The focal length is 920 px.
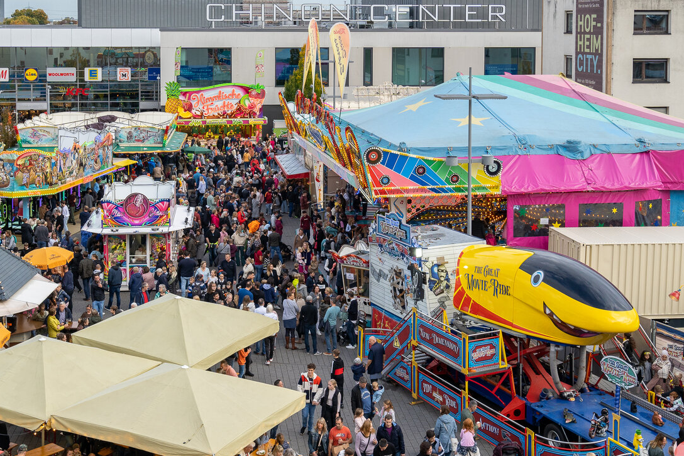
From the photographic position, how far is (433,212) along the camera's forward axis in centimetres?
2358

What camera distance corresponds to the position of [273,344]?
60.8 ft

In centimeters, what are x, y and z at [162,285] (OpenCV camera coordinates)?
(-394, 126, 2006)

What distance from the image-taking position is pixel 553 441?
13.2m

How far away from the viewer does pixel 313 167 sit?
3364cm

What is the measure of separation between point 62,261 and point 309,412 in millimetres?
9273

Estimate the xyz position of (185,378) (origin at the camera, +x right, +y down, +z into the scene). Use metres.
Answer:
(-2.13, 2.06, 12.46)

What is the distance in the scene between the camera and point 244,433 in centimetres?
1183

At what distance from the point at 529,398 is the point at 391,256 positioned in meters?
4.45

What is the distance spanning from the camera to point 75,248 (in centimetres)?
2385

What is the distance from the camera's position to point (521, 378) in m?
15.3

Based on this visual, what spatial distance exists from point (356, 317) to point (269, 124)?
144 feet

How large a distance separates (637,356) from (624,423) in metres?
3.65

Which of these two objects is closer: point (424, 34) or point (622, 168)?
point (622, 168)

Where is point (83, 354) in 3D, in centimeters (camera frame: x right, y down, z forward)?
(-392, 192, 1383)

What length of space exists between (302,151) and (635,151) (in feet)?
55.9

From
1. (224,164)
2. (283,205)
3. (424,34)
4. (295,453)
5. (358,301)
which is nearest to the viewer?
(295,453)

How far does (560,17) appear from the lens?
34.7 m

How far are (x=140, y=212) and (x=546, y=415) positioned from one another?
42.0 ft

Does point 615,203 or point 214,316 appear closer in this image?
point 214,316

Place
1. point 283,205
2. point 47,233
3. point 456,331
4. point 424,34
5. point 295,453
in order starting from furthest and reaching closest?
point 424,34 > point 283,205 > point 47,233 > point 456,331 > point 295,453

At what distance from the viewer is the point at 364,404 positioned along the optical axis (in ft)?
48.6

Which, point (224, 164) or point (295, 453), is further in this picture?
point (224, 164)
